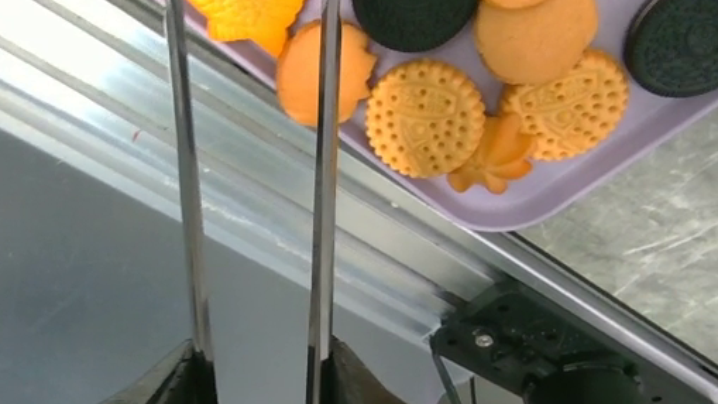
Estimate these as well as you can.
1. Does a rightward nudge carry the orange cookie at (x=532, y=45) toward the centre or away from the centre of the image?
Away from the centre
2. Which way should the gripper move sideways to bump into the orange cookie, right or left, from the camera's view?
Right
